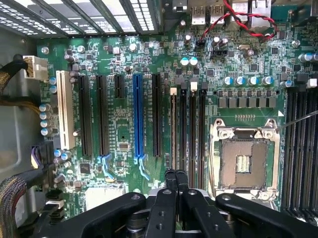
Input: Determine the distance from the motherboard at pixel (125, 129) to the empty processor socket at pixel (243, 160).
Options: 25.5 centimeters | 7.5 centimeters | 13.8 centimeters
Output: 13.8 centimeters
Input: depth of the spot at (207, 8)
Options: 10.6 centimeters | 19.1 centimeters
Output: 19.1 centimeters
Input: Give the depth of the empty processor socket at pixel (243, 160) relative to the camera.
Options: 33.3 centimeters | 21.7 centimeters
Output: 21.7 centimeters
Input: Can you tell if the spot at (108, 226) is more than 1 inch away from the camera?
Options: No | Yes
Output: Yes
